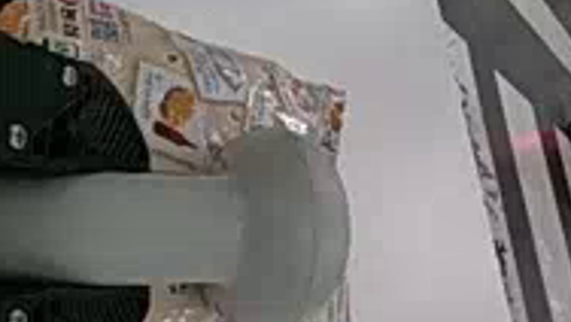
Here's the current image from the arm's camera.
I'd like to know which is nearer the camera: point (x=153, y=147) or point (x=262, y=77). Reply in plain English. I'd say point (x=153, y=147).
Distance of point (x=441, y=65) relative to point (x=496, y=229)? Reply in plain English. Looks like 2.25 metres.
I wonder if the snack bag near (x=189, y=89) is further away from the camera than point (x=566, y=53). Write 1 for yes and 0 for no. 0
Estimate the camera's range to point (x=441, y=65). Reply in plain English. The camera is 0.70 metres from point (x=441, y=65).
Farther one, point (x=569, y=83) or point (x=405, y=229)? Reply in plain English. Farther: point (x=569, y=83)
How far are the snack bag near (x=189, y=89) and point (x=569, y=83) from each other? Reply in plain English. approx 5.31 metres
Estimate how far from the lens point (x=496, y=229) is. Reply in plain English. It's 2.79 metres away.
